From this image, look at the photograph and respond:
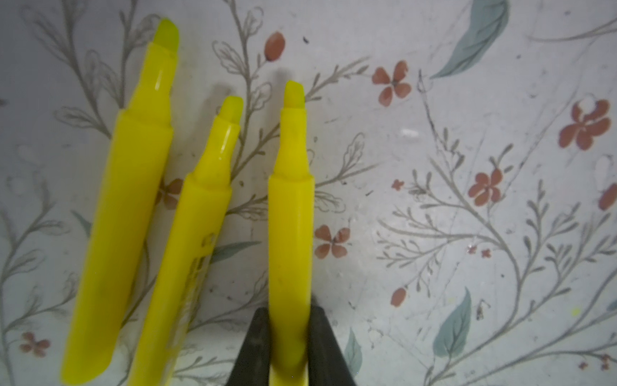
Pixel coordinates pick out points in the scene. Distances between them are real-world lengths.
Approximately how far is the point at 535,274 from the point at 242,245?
0.110 metres

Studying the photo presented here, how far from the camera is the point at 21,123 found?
0.227ft

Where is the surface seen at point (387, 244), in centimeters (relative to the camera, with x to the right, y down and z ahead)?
(2.8, 1.7, 8.9)

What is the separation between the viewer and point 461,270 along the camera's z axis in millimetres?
94

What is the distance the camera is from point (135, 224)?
0.237ft

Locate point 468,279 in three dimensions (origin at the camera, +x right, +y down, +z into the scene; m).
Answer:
(0.060, 0.030, 0.095)

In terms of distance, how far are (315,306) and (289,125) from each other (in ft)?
0.211

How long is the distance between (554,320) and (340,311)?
8.7cm

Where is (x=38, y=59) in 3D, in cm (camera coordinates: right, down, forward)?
(-8.0, -3.7, 6.5)

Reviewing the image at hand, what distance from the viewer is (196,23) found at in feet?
0.215

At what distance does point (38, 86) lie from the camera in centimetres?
6.7

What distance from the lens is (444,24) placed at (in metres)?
0.071

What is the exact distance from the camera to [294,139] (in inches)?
2.80

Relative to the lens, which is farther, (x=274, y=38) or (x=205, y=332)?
(x=205, y=332)

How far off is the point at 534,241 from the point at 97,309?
0.504ft

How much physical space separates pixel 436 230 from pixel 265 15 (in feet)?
0.282

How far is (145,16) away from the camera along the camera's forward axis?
6.4cm

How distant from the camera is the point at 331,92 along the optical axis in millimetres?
74

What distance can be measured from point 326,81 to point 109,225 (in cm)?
7.7

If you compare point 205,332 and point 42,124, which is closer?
point 42,124
